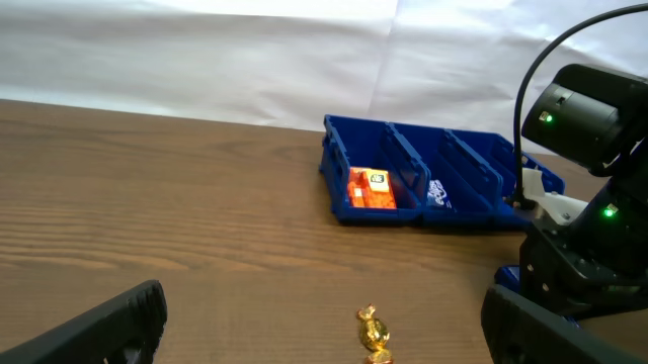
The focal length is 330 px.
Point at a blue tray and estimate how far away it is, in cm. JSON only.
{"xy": [464, 158], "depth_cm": 45.3}
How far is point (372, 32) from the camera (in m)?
0.532
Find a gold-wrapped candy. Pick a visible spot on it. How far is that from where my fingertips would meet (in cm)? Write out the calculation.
Where the fingertips would meet: pixel (317, 304), depth ≈ 9.6 cm
Gold-wrapped candy: pixel (375, 334), depth ≈ 26.9 cm
Ahead = object depth − fingertip depth = 26.9 − 9.6 = 17.3 cm
Right of the fingertips ≈ 4.8 cm
Down from the fingertips ≈ 8.9 cm
Total distance = √(ahead² + right² + down²) = √(17.3² + 4.8² + 8.9²) = 20.0 cm
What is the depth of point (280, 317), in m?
0.277
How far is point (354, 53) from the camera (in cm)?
54.6
